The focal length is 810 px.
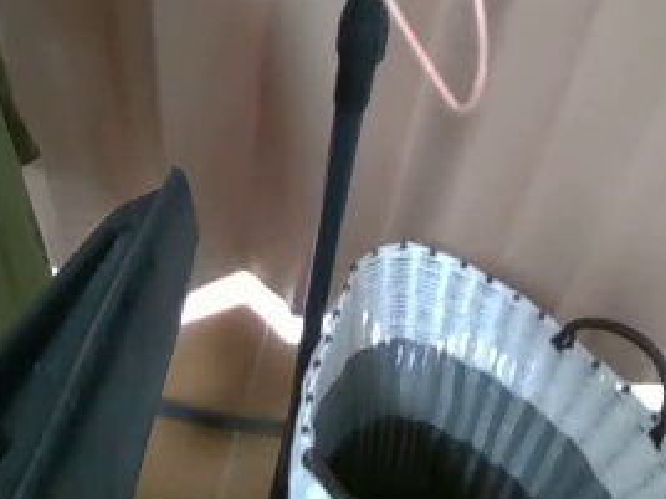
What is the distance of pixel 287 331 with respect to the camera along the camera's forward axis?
125.4 cm

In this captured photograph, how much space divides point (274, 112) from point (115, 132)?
19.2 cm

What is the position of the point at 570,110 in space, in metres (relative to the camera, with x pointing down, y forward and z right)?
(-0.155, 0.882, 0.266)

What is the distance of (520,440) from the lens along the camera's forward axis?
943mm

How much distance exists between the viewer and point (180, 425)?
1152 millimetres

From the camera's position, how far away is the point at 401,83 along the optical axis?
87.7 cm

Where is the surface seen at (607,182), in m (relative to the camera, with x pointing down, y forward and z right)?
(-0.082, 0.962, 0.337)

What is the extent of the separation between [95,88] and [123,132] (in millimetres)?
69

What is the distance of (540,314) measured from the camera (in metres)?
0.813

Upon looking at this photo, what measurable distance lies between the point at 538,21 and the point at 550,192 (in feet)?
0.858

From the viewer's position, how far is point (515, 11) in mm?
787

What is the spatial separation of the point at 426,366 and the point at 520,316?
0.178 metres

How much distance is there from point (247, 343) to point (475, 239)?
14.98 inches

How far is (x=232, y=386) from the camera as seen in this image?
1.189 m

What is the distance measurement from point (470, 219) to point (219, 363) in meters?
0.428

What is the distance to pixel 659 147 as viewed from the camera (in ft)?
2.973

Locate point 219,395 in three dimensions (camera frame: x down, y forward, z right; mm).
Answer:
(207, 1180, -155)

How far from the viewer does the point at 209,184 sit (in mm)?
1052
